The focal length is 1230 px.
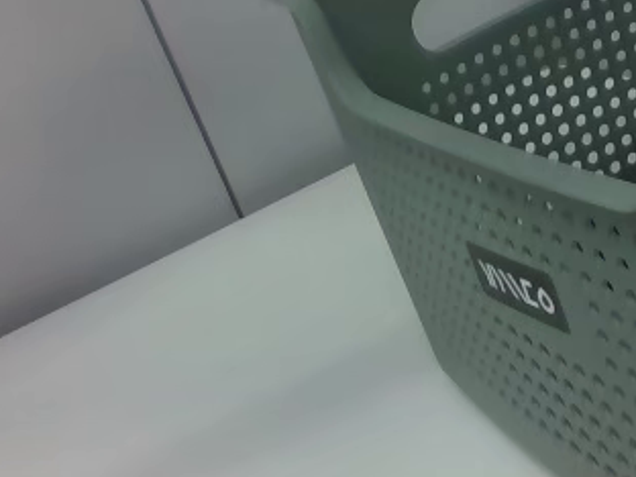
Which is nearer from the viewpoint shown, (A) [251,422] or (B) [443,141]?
(B) [443,141]

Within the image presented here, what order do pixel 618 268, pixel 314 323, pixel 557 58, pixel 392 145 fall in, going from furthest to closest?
pixel 314 323 > pixel 557 58 > pixel 392 145 > pixel 618 268

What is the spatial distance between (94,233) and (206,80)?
0.406ft

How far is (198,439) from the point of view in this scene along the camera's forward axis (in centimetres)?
58.9

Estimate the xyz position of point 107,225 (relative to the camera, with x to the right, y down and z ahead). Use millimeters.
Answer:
(-137, -9, 824)

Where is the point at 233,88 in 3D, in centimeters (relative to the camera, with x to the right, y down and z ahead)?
(-5.6, -9.9, 82.5)

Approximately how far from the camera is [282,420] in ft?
1.890

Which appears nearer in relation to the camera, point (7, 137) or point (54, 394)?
point (54, 394)

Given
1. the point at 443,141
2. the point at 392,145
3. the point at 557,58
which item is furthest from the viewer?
the point at 557,58

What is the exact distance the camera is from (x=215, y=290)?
72.9 centimetres

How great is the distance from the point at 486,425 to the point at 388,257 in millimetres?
188

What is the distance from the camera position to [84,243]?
2.701ft

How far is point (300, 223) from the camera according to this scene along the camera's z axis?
0.772 metres

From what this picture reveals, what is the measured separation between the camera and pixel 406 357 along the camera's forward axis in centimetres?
58.1

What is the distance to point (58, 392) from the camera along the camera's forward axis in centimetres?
68.9

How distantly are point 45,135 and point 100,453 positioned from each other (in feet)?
0.841

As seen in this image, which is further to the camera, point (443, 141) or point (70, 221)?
point (70, 221)

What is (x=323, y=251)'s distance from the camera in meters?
0.723

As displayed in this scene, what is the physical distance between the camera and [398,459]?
51.3 centimetres

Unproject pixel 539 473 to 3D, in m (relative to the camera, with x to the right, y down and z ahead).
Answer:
(0.085, 0.091, 0.471)

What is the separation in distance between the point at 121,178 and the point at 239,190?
0.262 feet

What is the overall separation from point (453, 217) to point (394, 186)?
5.3 centimetres

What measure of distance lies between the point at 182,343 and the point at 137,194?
17.0cm
